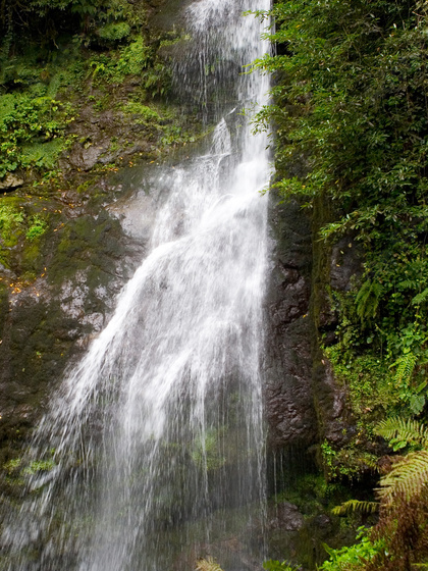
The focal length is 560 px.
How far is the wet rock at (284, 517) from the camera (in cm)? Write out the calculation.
Opposite edges: (269, 516), (304, 516)
Real size: about 34.6 cm
Size in the image = 304 - 269 = 35 px
Depth = focal length * real size / size in the image = 560 * 34.6 / 35 = 553.6 cm
